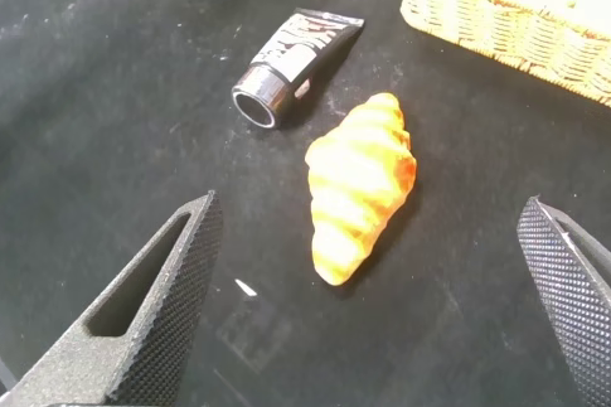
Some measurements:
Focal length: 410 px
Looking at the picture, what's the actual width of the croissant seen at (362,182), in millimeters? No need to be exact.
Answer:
78
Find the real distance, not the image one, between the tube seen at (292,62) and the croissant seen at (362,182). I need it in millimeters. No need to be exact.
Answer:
133
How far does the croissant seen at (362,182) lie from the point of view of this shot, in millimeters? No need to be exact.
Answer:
287
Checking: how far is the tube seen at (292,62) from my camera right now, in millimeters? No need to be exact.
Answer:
343
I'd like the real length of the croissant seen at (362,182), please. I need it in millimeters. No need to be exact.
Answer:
117
